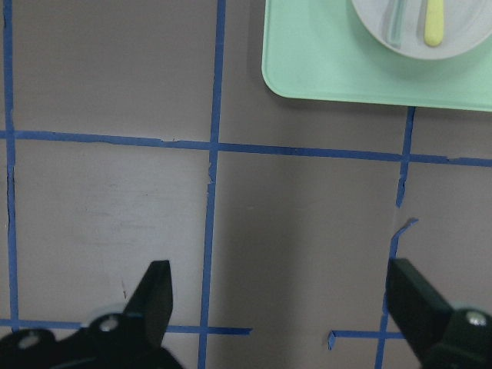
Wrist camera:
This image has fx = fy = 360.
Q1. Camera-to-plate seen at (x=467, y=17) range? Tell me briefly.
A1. Roughly 42.3 cm from the viewpoint.

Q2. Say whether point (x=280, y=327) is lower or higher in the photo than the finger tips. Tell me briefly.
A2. Point (x=280, y=327) is lower in the photo.

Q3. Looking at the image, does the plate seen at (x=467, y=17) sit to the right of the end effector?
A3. yes

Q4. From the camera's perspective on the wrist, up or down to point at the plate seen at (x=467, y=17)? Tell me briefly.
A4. Should be up.

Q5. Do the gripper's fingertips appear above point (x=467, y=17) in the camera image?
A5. No.

